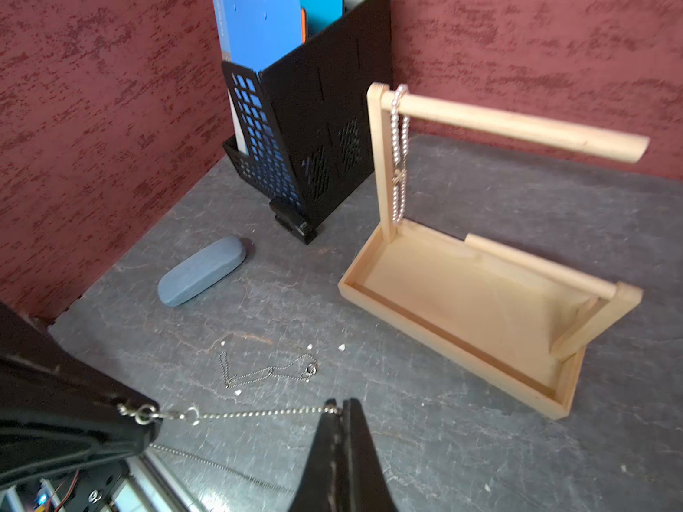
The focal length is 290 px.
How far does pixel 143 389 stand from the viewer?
446mm

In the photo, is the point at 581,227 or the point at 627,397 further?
the point at 581,227

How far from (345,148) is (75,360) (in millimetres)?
476

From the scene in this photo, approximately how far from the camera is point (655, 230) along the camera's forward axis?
43.4cm

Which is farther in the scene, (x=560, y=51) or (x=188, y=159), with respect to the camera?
(x=188, y=159)

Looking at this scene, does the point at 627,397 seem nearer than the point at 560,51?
Yes

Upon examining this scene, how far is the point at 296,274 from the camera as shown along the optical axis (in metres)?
0.509

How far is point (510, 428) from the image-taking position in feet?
1.119

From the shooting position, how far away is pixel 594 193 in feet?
1.597

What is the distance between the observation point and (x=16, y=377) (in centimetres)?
7.9

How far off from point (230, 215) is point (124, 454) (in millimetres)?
562

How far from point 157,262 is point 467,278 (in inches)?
22.68

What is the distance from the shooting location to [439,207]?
1.745 feet

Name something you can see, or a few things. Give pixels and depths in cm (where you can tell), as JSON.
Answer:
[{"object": "bead necklace", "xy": [398, 155]}, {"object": "stand", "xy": [426, 336], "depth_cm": 37.9}, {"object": "low bar", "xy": [537, 265], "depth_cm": 28.3}, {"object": "clasp", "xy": [142, 414], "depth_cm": 9.5}, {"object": "tabletop", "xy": [515, 447], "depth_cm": 33.1}, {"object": "tall post", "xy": [380, 177], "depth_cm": 39.3}]

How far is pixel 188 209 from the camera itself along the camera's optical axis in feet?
2.140

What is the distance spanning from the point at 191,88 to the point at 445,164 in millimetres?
602

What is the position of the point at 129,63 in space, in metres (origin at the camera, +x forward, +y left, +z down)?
(0.565, 0.415, -0.352)

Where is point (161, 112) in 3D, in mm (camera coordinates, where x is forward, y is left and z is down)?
(643, 399, -298)
